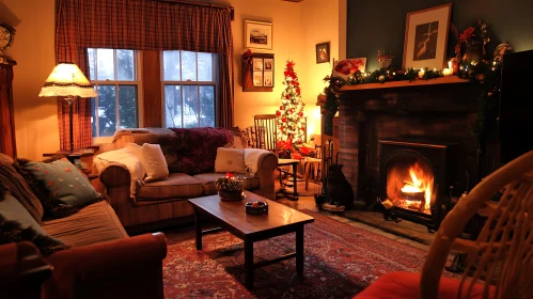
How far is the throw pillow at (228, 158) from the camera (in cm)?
432.8
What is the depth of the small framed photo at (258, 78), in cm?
577.7
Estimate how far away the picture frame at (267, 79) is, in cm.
587.9
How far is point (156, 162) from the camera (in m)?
3.818
